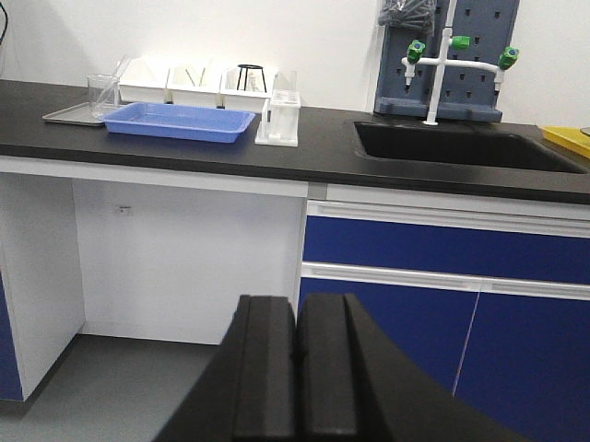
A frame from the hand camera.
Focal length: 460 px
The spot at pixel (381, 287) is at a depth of 101 cm.
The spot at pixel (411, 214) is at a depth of 94 cm.
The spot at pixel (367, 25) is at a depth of 149 cm.
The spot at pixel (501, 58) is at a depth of 119 cm.
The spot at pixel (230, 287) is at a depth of 144 cm.
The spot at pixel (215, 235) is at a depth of 137 cm.
